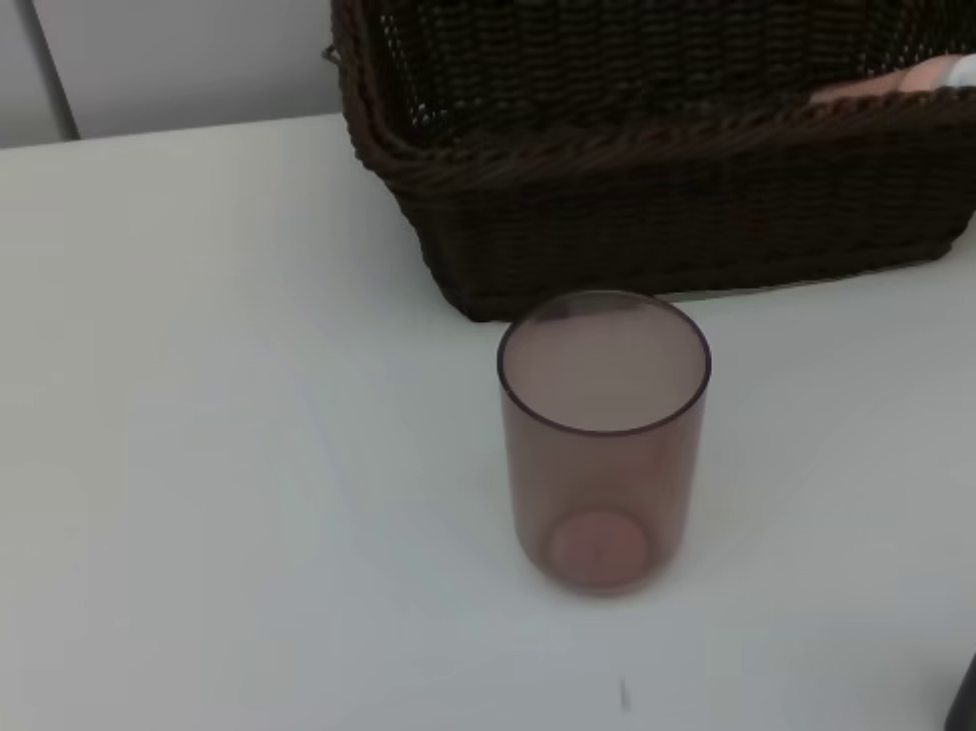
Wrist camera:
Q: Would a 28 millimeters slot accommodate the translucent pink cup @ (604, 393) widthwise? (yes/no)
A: No.
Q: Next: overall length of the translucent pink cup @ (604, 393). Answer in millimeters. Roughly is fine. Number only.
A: 110
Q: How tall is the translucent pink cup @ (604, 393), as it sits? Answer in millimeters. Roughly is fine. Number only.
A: 103
